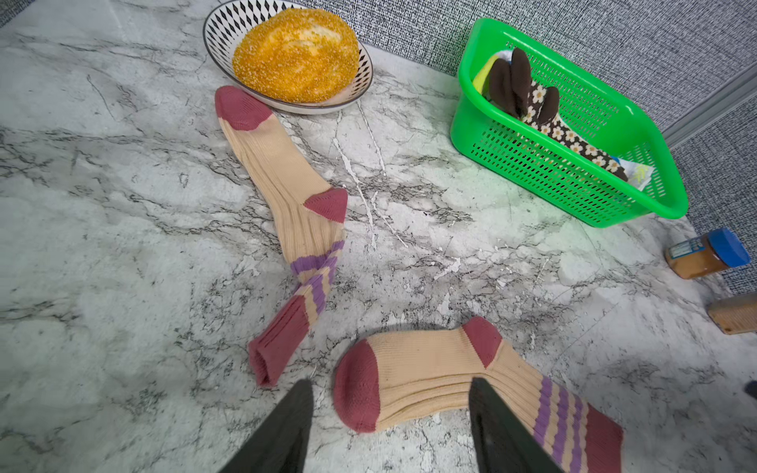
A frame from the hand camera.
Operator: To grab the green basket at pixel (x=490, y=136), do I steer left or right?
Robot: right
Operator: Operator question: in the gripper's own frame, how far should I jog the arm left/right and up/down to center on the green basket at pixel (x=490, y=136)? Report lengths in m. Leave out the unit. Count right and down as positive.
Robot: 0.140, -0.044
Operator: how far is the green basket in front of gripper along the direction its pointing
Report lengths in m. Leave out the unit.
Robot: 0.318
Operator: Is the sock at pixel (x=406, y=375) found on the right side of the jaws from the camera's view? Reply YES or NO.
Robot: YES
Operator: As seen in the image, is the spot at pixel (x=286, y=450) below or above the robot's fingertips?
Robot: below
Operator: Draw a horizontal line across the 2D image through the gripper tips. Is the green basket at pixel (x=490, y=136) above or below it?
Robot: above
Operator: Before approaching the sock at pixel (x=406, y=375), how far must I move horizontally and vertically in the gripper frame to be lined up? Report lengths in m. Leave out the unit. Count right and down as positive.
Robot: 0.017, 0.122
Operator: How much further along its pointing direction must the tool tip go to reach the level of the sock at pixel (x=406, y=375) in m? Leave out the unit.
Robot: 0.100
